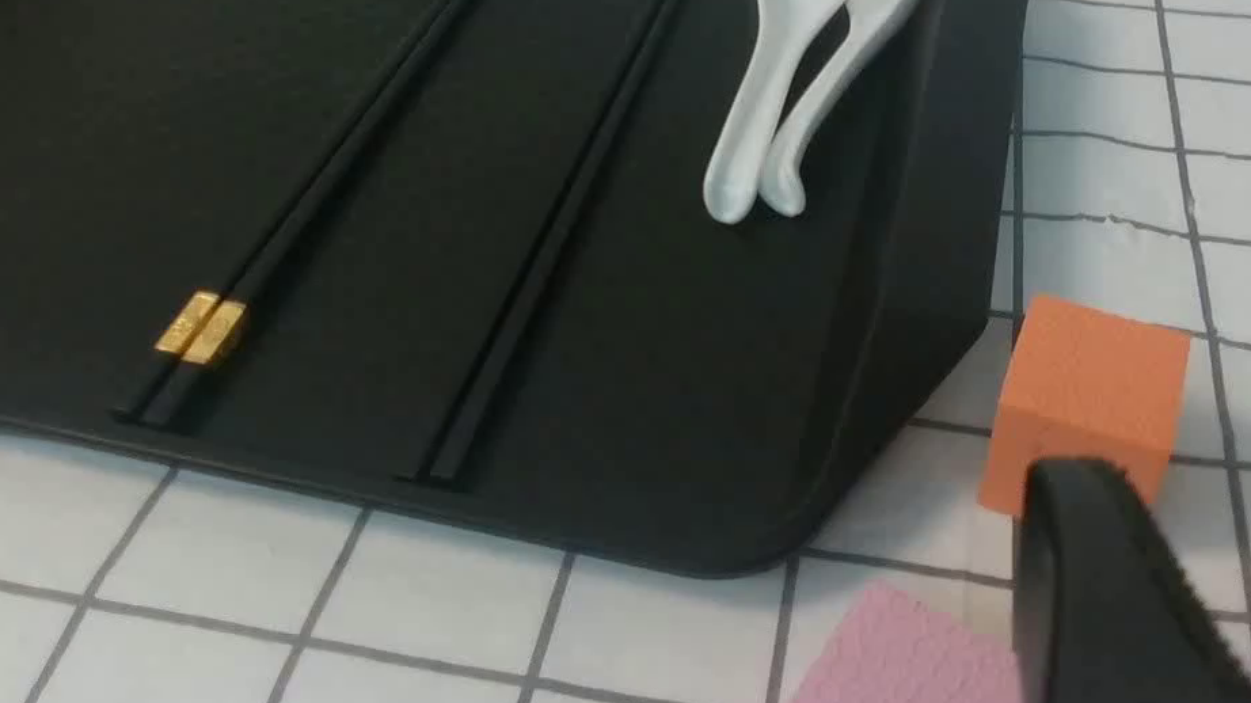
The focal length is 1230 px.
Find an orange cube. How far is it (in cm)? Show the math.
Position in the image: (1090, 395)
Edge pixels: (999, 398), (1174, 442)
Size in the image = √((1174 − 999)² + (442 − 398)²) = 180 px
Real size ≈ 3.1 cm
Depth = focal length × real size / size in the image = 1230 × 3.1 / 180 = 21.2 cm
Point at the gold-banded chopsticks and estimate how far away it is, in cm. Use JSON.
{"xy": [324, 177], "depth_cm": 35.5}
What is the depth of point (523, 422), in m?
0.291
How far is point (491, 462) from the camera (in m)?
0.283
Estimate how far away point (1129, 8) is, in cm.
39.3
